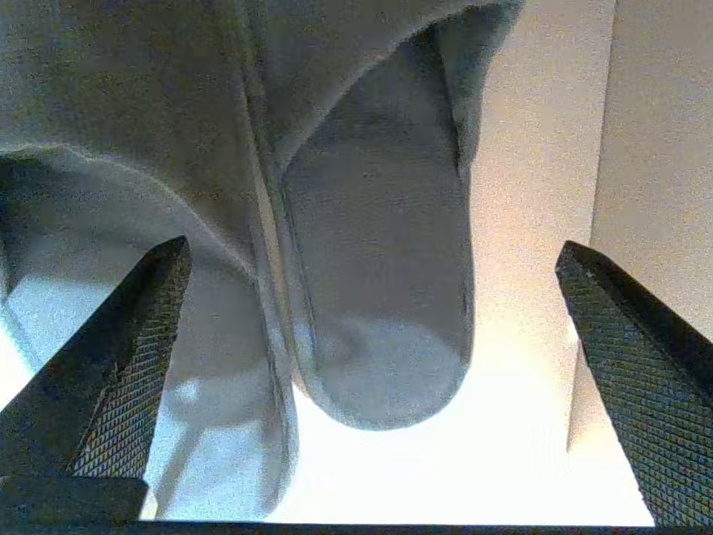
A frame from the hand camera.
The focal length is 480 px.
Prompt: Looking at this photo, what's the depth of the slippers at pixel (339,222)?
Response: 0.197 meters

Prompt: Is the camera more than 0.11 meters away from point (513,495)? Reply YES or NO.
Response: YES

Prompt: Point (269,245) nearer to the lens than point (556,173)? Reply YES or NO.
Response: YES

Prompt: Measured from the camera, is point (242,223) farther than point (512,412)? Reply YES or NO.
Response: NO

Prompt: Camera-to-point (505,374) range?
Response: 0.244 meters

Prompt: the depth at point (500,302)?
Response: 0.242 meters

